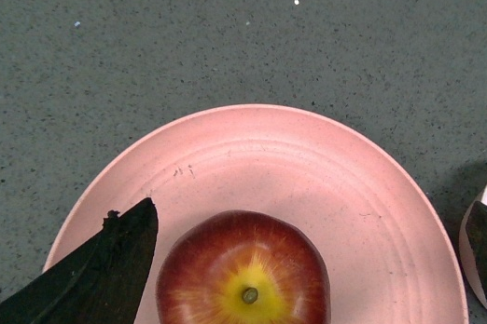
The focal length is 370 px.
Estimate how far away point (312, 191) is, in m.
0.241
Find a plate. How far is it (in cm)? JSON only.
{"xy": [290, 164], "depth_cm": 24.6}
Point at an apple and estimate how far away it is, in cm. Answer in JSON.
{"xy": [243, 282], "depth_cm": 15.0}
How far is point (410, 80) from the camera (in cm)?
30.6
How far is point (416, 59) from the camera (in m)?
0.318
